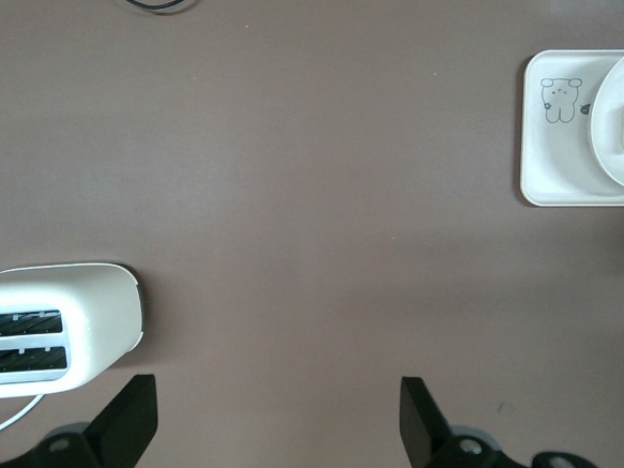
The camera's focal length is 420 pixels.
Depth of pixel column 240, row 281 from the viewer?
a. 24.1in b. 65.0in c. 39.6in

a

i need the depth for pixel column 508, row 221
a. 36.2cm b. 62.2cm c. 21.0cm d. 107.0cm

b

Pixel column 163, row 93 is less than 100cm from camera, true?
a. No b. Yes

b

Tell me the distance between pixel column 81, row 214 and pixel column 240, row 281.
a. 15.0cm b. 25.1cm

b

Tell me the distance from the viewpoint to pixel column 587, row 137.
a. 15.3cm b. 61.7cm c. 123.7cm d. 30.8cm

b

